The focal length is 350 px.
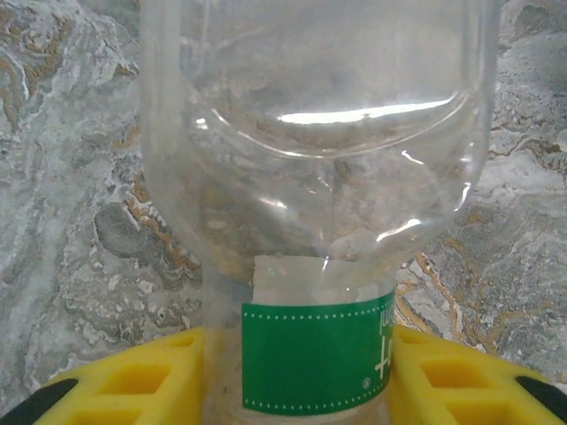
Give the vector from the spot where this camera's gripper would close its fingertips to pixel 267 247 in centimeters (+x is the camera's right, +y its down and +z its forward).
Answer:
(-0.7, -2.6, 0.3)

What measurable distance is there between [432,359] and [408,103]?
77mm

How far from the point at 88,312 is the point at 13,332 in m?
0.018

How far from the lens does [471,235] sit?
0.113 meters

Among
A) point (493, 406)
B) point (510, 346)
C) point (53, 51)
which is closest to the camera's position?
point (493, 406)

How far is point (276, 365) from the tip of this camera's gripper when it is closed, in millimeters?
35

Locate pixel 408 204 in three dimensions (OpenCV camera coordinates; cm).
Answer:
(3.7, -0.3, 10.6)

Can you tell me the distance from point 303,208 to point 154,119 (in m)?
0.048

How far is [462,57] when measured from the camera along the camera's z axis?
116 millimetres

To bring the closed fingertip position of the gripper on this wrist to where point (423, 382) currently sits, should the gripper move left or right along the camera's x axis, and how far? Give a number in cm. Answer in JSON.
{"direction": "right", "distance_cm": 2.3}

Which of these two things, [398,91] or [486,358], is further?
[398,91]

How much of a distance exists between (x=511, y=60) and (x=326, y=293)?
0.116 meters

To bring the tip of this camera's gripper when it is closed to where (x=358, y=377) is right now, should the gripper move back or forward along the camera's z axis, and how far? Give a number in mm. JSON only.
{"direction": "back", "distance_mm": 33}

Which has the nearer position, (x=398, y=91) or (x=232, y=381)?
(x=232, y=381)

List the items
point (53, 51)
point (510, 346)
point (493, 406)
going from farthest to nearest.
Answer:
point (510, 346) > point (53, 51) > point (493, 406)

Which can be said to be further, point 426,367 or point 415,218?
point 415,218

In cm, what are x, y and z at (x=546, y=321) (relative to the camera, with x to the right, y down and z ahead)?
(8.7, 3.7, 11.6)

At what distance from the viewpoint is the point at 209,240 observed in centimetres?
9.5

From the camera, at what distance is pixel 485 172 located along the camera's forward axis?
115 mm

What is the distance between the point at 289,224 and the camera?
96 millimetres

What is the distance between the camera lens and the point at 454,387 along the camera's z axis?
69 mm

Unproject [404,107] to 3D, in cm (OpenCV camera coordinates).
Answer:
(3.7, -3.3, 11.0)

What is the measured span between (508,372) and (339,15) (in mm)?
105

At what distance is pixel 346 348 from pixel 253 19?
0.094m

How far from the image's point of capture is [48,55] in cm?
9.2

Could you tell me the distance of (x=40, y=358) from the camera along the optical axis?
8.7cm

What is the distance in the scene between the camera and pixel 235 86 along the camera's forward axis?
0.101m
